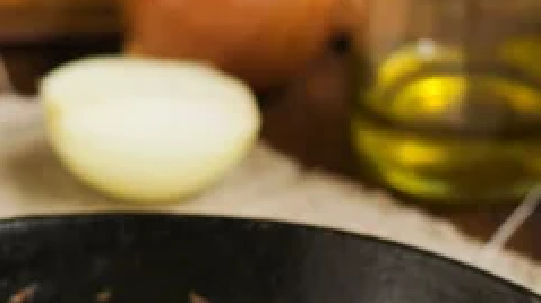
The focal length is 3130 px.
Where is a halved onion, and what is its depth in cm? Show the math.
Location: (148, 125)
Opposite edges: (44, 116), (256, 134)
Span in pixels = sqrt((256 - 44)**2 + (134 - 116)**2) = 213 px
Physical span ~ 7.1 cm
Depth = focal length * physical span / span in pixels = 3130 * 7.1 / 213 = 104.3 cm
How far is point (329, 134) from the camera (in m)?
1.109
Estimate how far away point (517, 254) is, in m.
1.023
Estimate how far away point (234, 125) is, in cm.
103.6
